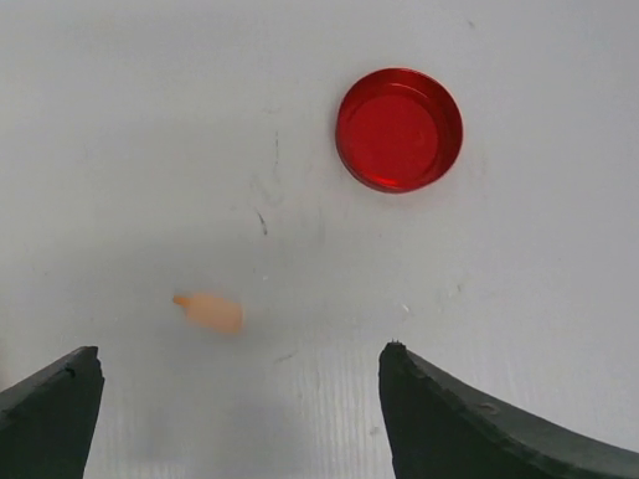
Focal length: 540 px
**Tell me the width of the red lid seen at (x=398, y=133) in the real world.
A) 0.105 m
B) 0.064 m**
B)

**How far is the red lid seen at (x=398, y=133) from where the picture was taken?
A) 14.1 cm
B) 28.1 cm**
B)

